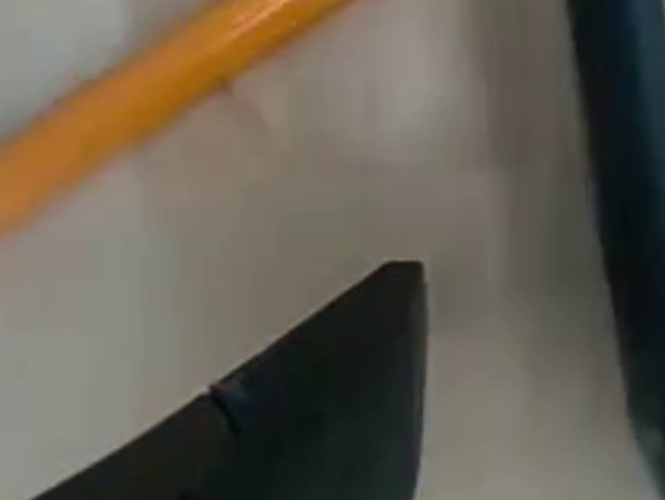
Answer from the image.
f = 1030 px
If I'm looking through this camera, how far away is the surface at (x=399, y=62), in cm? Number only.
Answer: 10.1
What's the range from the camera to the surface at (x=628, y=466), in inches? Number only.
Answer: 4.0
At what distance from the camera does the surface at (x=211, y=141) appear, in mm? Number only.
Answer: 107
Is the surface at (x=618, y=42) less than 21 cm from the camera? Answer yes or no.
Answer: Yes
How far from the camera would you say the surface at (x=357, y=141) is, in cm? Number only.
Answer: 10.3
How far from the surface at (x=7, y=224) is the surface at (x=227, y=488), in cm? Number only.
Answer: 5.6
